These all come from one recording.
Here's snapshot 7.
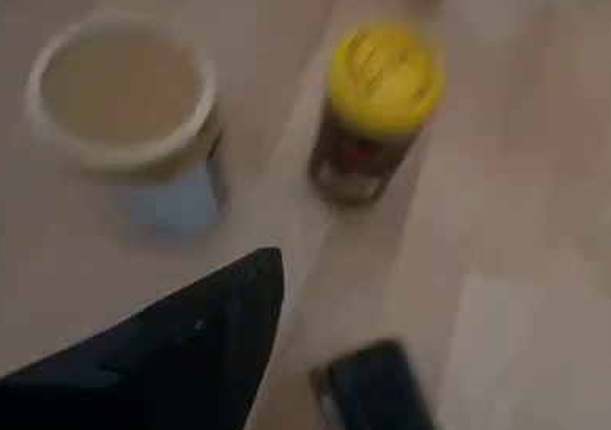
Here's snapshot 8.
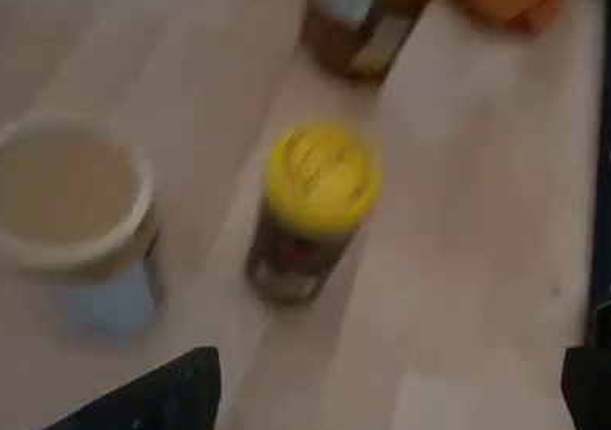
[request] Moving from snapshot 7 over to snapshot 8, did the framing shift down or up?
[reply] up
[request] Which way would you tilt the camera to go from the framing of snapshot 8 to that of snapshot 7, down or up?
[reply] down
